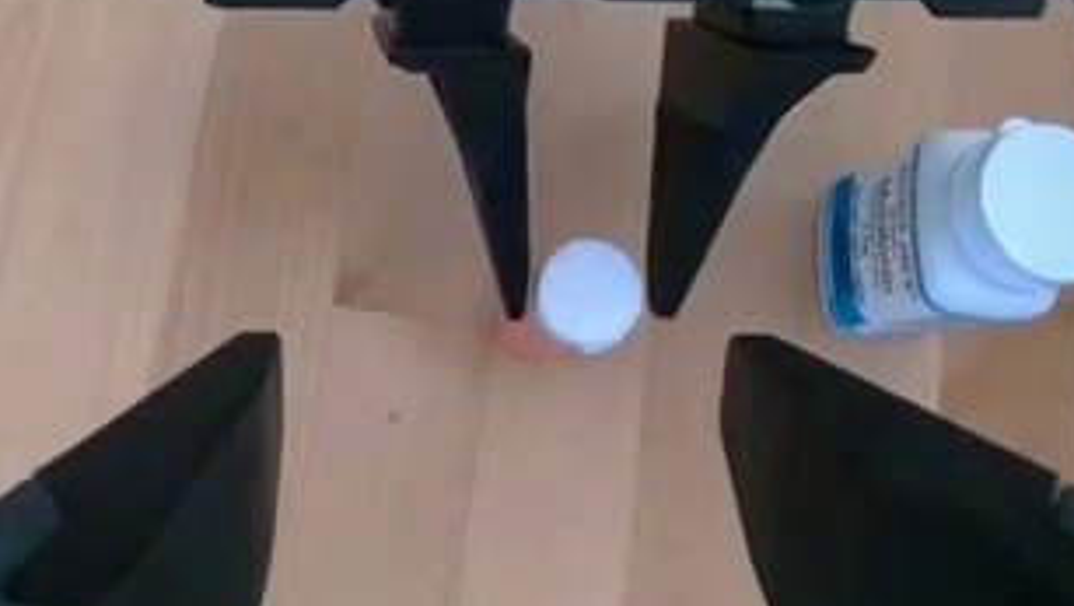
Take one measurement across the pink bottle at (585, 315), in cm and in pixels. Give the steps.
Physical size ≈ 2.4 cm
Edges: (537, 282), (620, 340)
Size in the image = √((620 - 537)² + (340 - 282)²) = 101 px
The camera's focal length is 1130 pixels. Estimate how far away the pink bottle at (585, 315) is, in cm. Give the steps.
Distance = focal length × physical size / size in the image = 1130 × 2.4 / 101 = 26.9 cm
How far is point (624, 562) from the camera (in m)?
0.320
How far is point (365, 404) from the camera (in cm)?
32.1
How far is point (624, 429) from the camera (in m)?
0.328
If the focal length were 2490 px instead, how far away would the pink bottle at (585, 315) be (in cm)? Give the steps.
Distance = focal length × physical size / size in the image = 2490 × 2.4 / 101 = 59.2 cm
